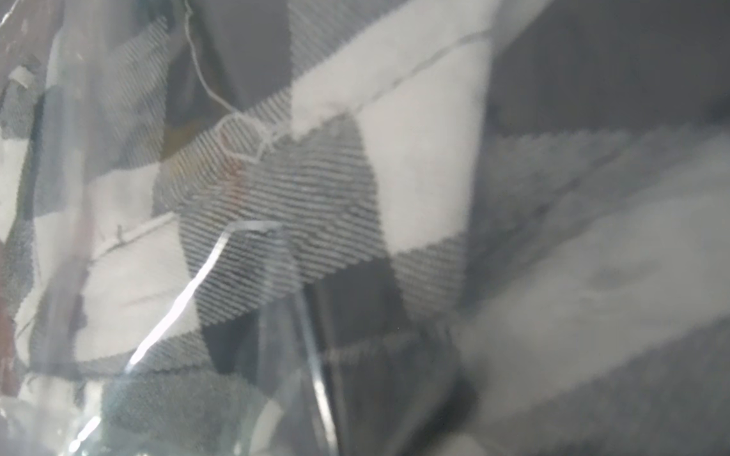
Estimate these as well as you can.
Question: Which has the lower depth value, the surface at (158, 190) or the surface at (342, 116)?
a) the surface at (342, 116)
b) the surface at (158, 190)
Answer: a)

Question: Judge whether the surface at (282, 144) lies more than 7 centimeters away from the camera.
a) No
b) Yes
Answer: b)

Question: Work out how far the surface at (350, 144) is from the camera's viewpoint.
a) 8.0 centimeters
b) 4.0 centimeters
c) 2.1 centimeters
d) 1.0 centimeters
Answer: a)

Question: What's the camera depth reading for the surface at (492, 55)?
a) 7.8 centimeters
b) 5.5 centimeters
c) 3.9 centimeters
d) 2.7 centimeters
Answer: a)

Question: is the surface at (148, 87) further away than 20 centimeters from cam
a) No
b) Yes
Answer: a)

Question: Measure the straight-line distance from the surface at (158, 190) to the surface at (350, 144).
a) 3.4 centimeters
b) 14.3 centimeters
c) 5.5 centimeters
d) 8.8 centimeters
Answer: c)

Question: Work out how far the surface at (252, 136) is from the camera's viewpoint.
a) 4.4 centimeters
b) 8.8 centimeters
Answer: b)

